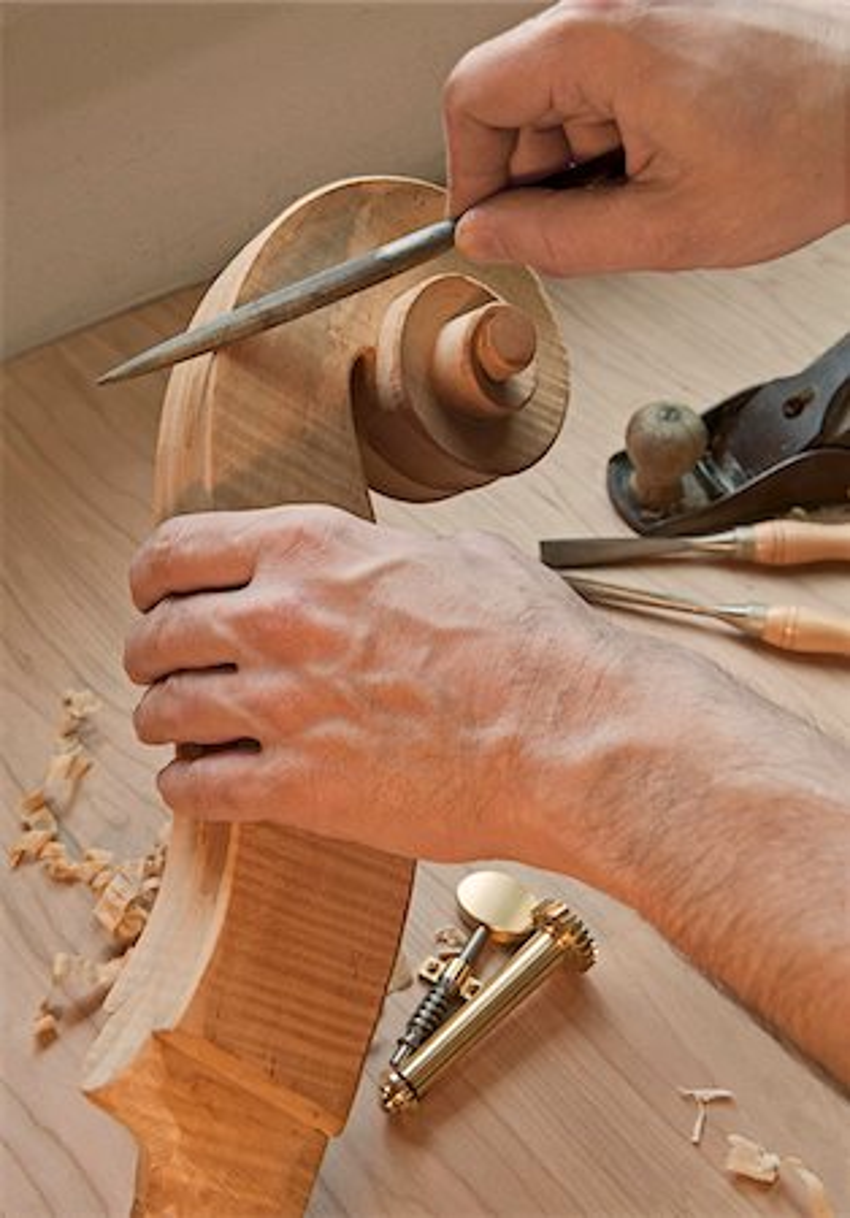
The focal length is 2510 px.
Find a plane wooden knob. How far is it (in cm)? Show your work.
Pixel: (664, 453)
Edges: (651, 510), (672, 404)
Apparent size = sqrt((672 - 651)**2 + (510 - 404)**2) = 108 px
Actual size ~ 4.5 cm
Depth = focal length * actual size / apparent size = 2510 * 4.5 / 108 = 104.6 cm
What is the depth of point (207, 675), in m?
0.777
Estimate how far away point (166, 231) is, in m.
1.167
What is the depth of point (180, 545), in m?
0.782
